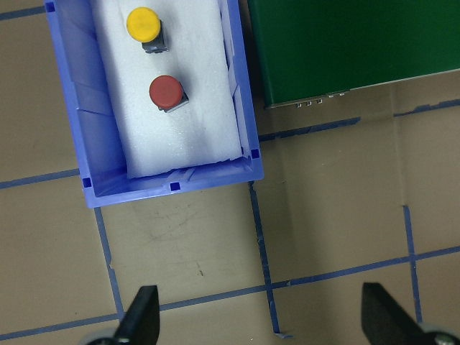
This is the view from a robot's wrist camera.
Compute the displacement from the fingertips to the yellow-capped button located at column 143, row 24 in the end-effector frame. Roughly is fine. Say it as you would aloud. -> left one hundred sixteen millimetres, up two hundred two millimetres, forward two hundred forty-six millimetres
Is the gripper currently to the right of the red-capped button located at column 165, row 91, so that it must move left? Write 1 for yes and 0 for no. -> 1
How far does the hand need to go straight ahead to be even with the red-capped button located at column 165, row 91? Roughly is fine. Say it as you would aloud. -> two hundred forty-seven millimetres
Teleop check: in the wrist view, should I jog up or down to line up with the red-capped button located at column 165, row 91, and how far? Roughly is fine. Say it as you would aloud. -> up one hundred twenty-seven millimetres
